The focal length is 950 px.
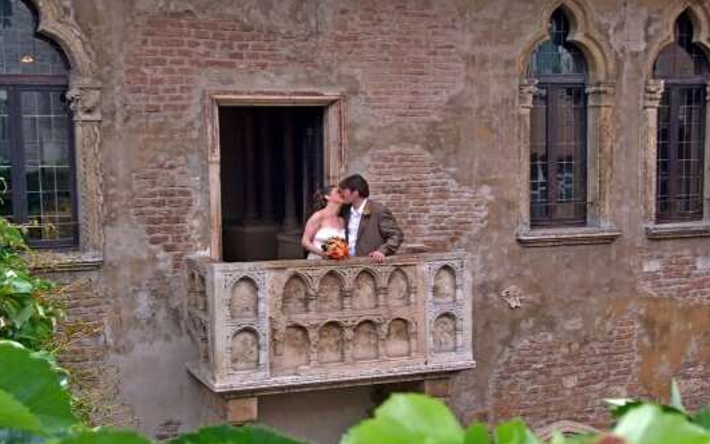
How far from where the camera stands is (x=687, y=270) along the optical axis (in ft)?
35.1

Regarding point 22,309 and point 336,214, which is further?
point 336,214

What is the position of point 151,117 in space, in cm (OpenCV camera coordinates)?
(-177, -91, 828)

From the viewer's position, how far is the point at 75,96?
26.3ft

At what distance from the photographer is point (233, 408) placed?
7735 mm

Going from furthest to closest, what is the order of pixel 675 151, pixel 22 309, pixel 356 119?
pixel 675 151 → pixel 356 119 → pixel 22 309

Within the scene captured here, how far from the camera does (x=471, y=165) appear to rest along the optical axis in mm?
9568

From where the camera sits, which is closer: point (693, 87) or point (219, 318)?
point (219, 318)

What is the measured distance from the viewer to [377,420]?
0.99 meters

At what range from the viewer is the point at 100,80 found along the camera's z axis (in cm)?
808

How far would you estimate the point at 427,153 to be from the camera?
30.7 feet

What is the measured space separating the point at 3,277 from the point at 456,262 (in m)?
4.47

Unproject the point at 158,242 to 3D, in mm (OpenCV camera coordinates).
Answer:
(-1738, 183, 8378)

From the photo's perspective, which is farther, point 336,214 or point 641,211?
point 641,211

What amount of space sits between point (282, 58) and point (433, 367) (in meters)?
3.10

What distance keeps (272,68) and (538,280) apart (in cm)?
357

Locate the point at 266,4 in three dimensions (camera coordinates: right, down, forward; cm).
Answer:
(-80, -196, 863)

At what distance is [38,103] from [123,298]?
1.82 m

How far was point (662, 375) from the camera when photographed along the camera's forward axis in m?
10.8

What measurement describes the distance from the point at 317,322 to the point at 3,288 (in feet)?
12.1

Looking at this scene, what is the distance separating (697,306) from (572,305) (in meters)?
1.67

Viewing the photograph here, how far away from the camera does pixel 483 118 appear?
31.5ft

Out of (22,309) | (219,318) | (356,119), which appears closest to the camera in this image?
(22,309)
